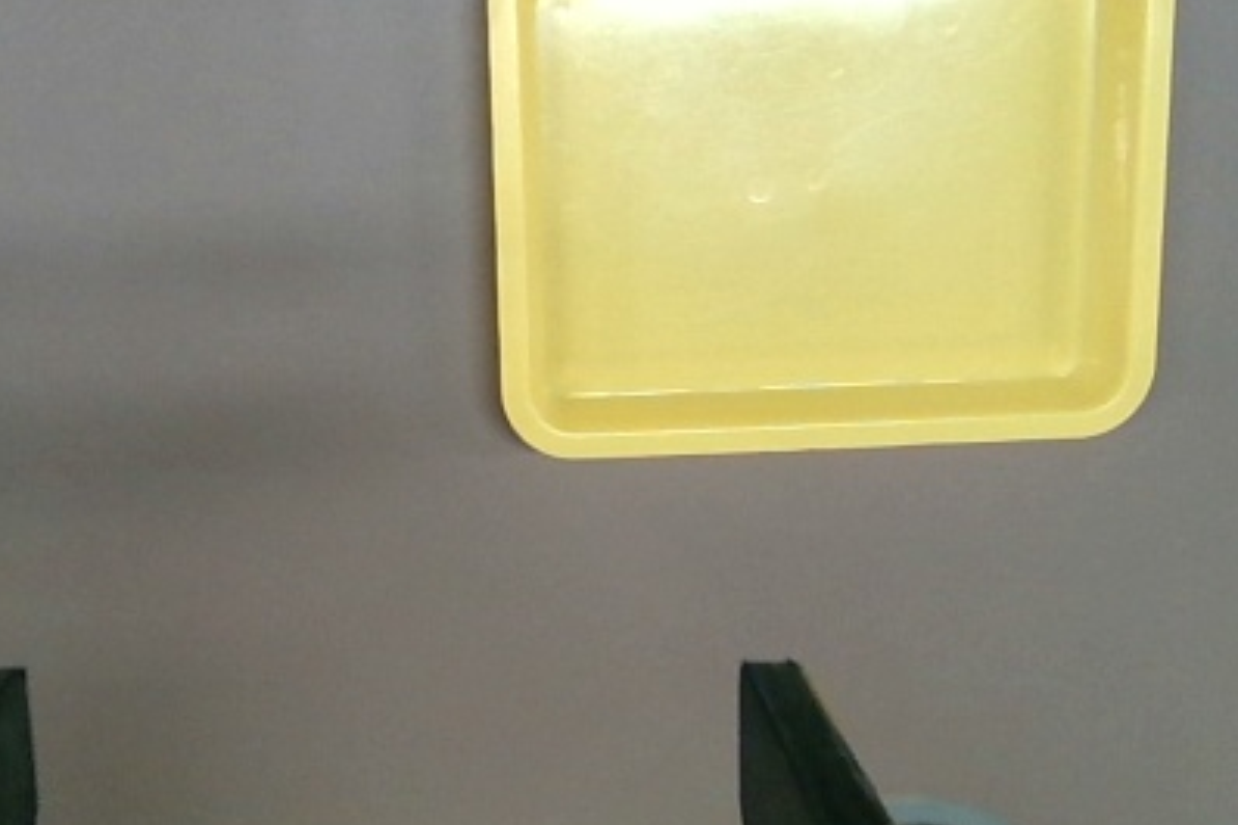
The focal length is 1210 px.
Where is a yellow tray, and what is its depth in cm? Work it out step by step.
Position in the image: (835, 424)
Opposite edges: (491, 194), (1163, 172)
Apparent size = √((1163 - 491)² + (194 - 172)²) = 672 px
True size ≈ 33.3 cm
Distance from the camera = focal length · true size / apparent size = 1210 · 33.3 / 672 = 60.0 cm
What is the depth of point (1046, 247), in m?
0.62
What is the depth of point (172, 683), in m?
0.66
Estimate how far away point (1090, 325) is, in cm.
62.5
